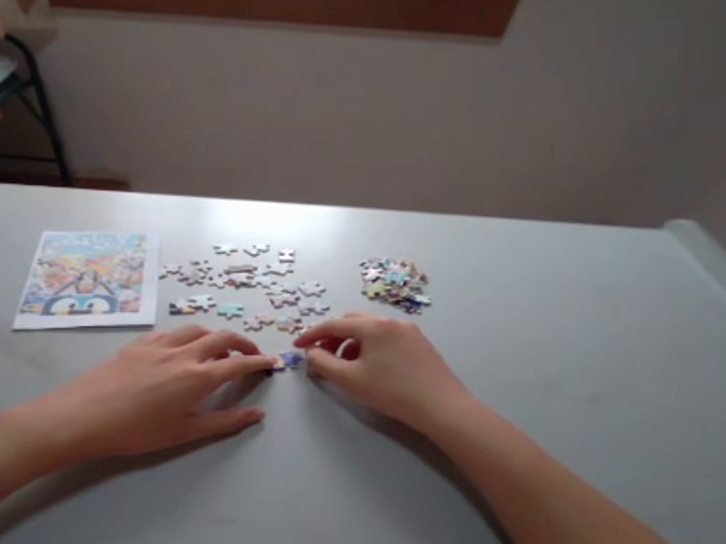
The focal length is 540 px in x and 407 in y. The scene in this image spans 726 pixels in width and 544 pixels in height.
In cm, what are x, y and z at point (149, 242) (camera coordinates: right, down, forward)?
(-19.6, -3.6, 47.8)

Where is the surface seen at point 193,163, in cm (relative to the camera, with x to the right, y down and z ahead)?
(-43.3, -36.3, 135.3)

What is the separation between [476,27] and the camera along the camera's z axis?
1.184 metres

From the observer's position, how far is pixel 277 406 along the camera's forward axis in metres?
0.351

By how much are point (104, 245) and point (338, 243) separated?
21.6 cm

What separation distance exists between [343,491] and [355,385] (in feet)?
0.274

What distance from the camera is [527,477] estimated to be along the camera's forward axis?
285 mm

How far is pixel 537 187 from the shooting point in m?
1.319

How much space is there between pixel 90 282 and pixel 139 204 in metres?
0.156

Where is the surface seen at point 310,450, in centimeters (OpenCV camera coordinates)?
(-3.3, 14.7, 32.7)

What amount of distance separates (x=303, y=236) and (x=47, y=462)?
1.126 feet

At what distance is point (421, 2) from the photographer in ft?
3.812

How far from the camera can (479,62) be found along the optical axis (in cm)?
120.8

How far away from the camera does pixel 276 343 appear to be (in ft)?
1.306

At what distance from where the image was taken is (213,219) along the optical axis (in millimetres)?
527

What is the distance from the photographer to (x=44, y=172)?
44.03 inches
